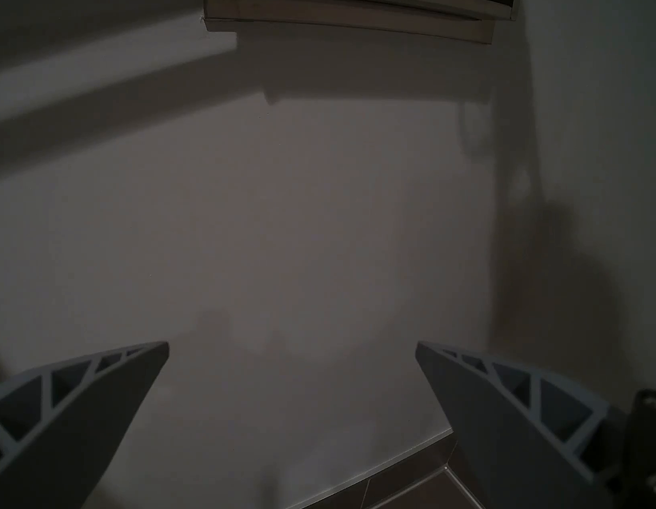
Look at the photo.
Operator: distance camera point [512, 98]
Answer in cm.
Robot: about 51.8 cm
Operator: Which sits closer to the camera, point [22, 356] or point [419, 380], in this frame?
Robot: point [22, 356]
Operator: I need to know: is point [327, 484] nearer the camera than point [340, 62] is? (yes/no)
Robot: no
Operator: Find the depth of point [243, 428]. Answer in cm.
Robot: about 55.2 cm
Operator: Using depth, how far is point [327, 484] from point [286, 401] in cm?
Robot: about 32.8 cm
